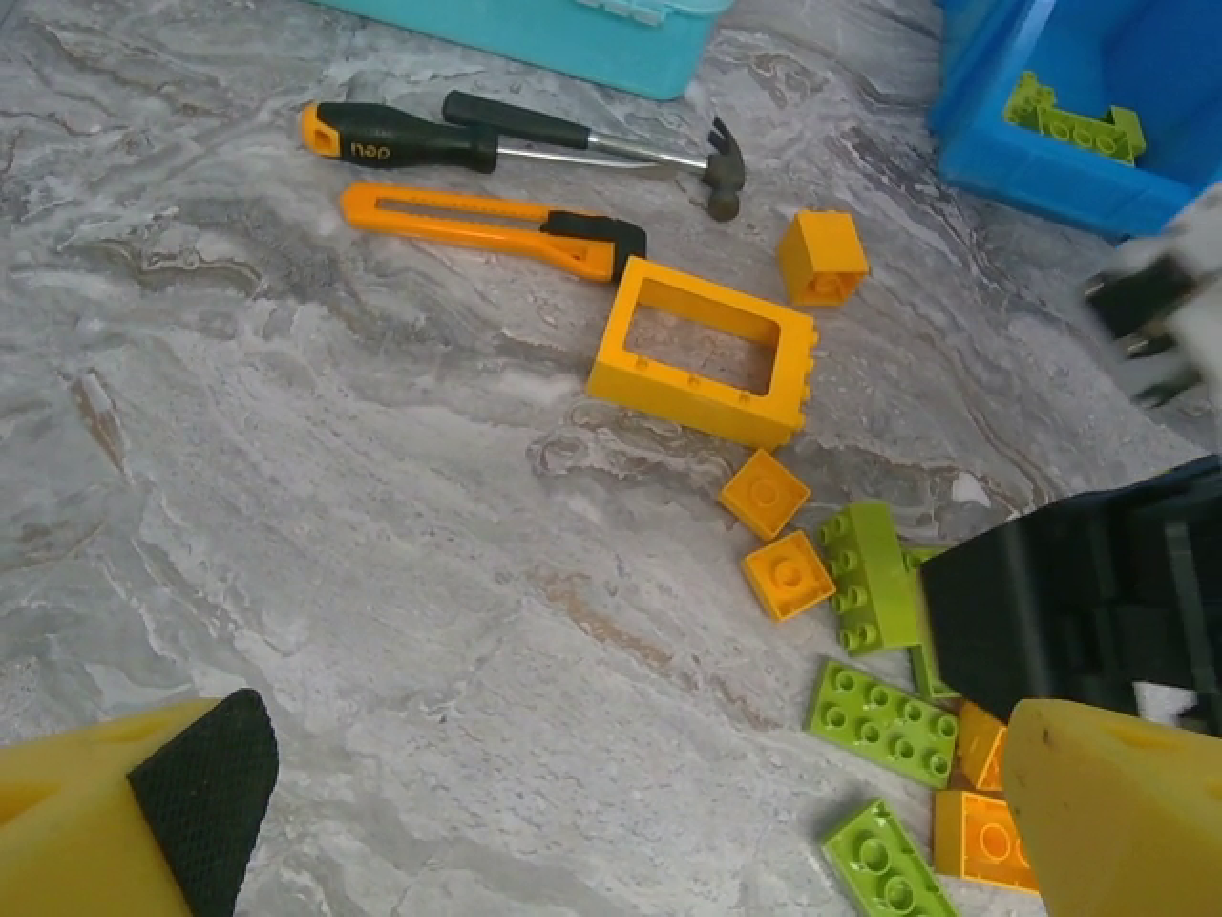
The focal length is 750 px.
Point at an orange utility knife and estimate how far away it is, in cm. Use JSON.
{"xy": [592, 247], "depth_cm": 38.2}
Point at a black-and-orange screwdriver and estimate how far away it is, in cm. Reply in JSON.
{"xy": [371, 134], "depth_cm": 37.1}
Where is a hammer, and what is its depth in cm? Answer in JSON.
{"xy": [722, 170], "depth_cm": 41.9}
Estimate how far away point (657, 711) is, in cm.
31.1
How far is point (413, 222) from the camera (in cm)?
37.0
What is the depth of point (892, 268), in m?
0.436
